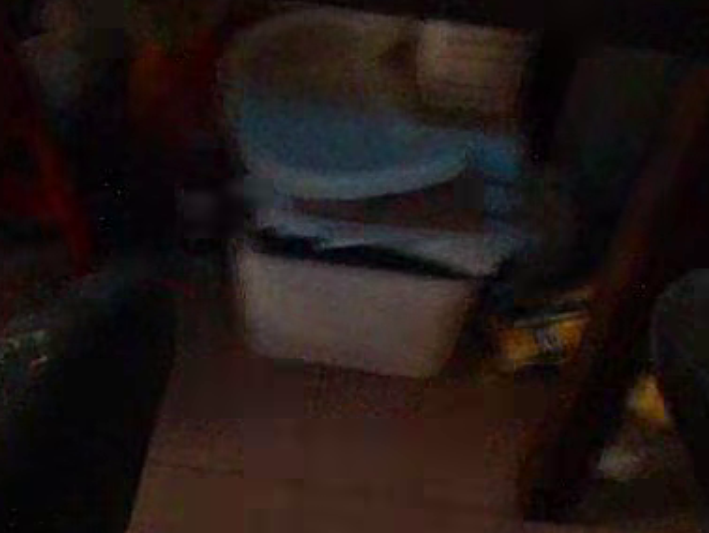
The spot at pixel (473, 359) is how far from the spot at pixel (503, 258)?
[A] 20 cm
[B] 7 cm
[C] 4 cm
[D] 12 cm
[A] 20 cm
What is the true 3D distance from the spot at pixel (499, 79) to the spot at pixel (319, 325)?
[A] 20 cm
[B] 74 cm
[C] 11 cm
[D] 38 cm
[D] 38 cm
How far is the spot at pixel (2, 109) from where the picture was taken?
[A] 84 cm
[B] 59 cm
[A] 84 cm
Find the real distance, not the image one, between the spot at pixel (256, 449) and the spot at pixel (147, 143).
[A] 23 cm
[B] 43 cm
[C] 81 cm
[B] 43 cm
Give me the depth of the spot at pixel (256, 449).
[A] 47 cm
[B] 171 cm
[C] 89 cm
[C] 89 cm
